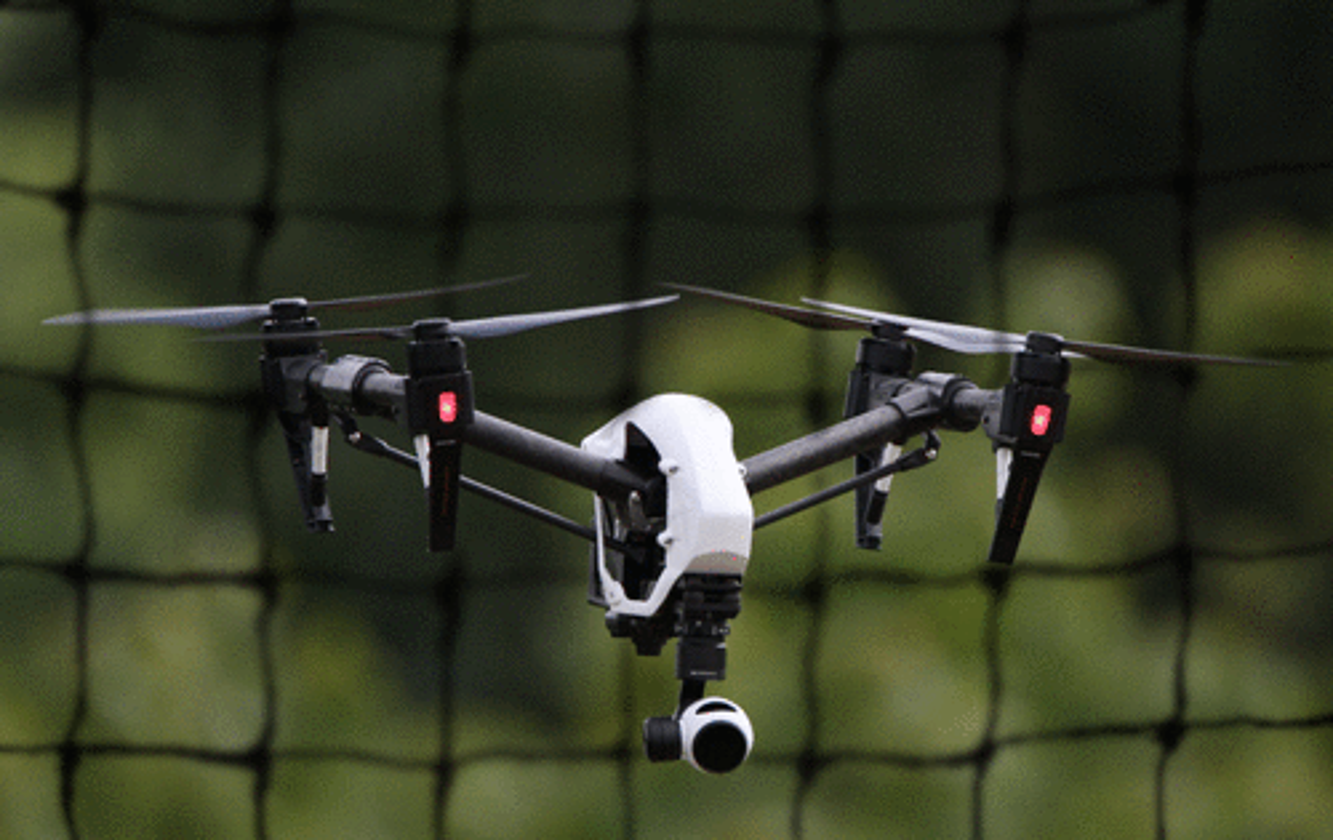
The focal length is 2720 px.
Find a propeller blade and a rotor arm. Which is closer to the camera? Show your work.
Propeller blade: at (251, 313), depth ≈ 197.9 cm
Rotor arm: at (481, 430), depth ≈ 178.7 cm
Depths: 178.7 < 197.9
Answer: rotor arm
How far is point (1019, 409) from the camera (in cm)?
185.8
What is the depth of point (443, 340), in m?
1.762
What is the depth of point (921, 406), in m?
1.943
